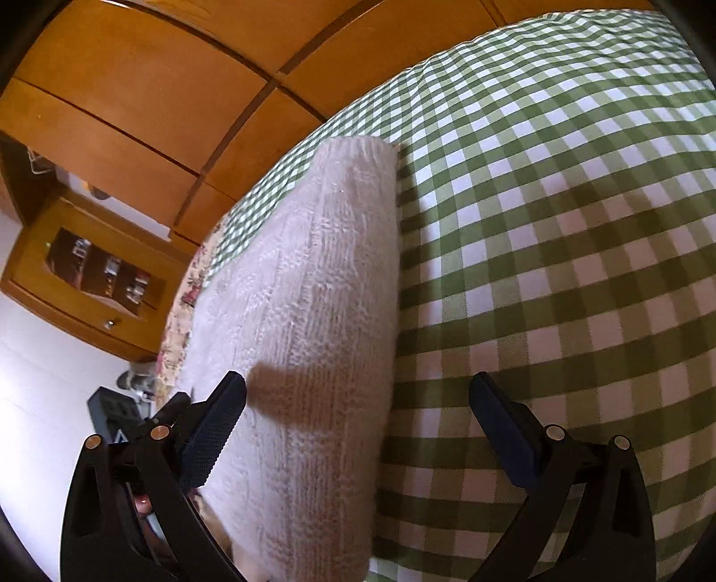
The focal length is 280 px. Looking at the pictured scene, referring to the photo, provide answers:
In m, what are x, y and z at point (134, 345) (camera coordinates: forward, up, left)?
(1.566, -0.346, 1.703)

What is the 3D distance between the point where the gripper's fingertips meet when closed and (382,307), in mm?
35

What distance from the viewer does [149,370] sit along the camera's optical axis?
1.440m

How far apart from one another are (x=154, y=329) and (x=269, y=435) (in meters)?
2.242

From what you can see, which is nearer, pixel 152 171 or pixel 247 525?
pixel 247 525

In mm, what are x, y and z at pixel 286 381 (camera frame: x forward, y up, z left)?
(108, -34, 30)

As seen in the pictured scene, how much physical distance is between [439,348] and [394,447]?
0.053m

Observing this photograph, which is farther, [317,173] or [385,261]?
[317,173]

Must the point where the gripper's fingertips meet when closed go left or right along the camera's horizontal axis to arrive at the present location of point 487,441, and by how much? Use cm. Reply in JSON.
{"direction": "right", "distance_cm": 5.0}

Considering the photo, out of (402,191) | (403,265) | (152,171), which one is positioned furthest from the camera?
(152,171)

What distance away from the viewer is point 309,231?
5.59 inches

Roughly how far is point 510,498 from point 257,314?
13.8cm

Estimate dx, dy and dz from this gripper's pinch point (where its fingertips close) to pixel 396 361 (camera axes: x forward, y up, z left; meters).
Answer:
(0.010, 0.004, -0.019)

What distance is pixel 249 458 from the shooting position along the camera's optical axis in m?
0.099

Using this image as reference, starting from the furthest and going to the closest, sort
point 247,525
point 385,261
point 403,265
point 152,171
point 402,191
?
point 152,171 > point 402,191 > point 403,265 > point 385,261 > point 247,525

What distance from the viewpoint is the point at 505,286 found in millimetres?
114

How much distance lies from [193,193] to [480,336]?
0.837 meters

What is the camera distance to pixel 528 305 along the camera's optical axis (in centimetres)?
10.2

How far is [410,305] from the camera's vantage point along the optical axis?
149 mm

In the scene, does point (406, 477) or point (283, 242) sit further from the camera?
point (283, 242)

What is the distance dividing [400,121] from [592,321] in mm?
269

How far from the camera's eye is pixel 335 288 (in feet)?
0.407

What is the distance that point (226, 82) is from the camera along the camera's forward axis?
0.364 metres

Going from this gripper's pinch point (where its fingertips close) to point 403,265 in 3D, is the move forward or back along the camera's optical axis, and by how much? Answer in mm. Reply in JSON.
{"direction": "forward", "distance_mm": 37}

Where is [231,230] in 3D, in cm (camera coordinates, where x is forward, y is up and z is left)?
(53.2, 14.7, 27.0)

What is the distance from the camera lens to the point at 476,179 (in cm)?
15.1

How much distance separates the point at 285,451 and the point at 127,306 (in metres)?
2.302
